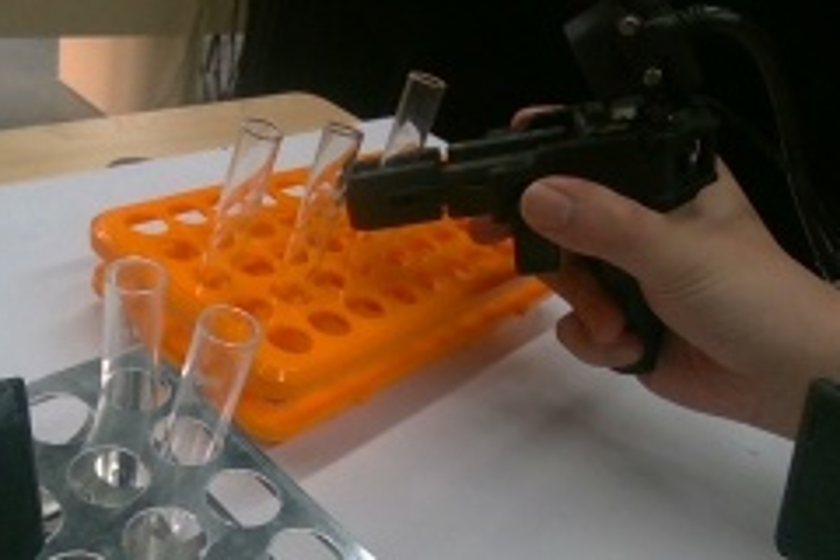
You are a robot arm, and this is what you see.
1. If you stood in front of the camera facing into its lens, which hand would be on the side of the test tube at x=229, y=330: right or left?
right
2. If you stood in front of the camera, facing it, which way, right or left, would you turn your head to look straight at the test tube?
right
